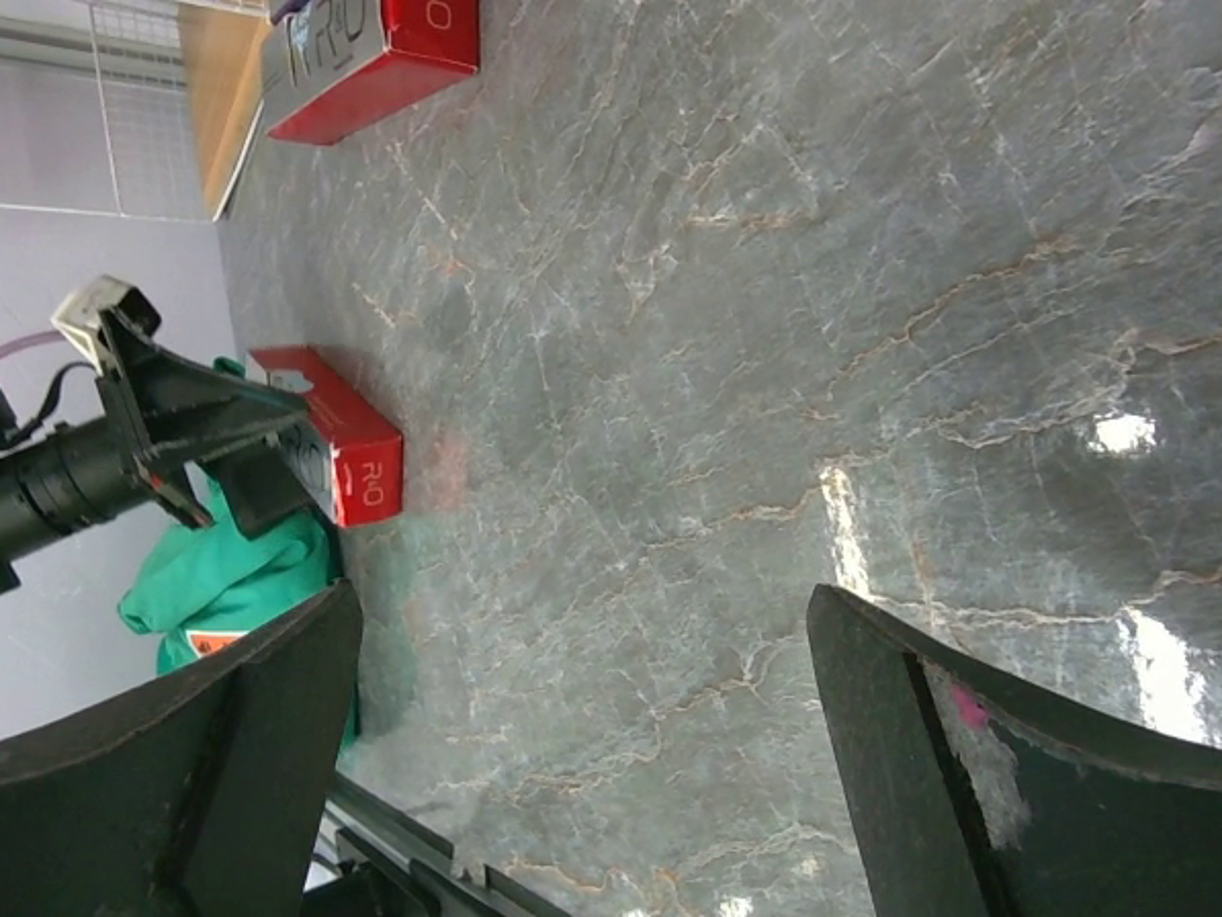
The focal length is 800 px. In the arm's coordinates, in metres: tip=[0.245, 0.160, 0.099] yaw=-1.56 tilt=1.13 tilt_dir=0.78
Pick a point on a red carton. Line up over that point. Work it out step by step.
Red carton: at (344, 455)
Going straight down, the gripper lands at: (876, 544)
Error right in the image ≈ -0.297 m
Error up in the image ≈ -0.001 m
Image right, in the arm's axes = (cos(yaw), sin(yaw)) = (cos(-1.56), sin(-1.56)) = (0.011, -1.000)
Image up, in the arm's axes = (-sin(yaw), cos(yaw)) = (1.000, 0.011)
Move = error right × image right + error up × image up = -0.297 × (0.011, -1.000) + (-0.001) × (1.000, 0.011) = (-0.004, 0.297) m
Goal = tip + move = (0.245, 0.160) + (-0.004, 0.297) = (0.241, 0.457) m
Length of the move = √((-0.004)² + 0.297²) = 0.297 m
Lined up already (within 0.02 m)? 0.297 ≥ 0.02, so no
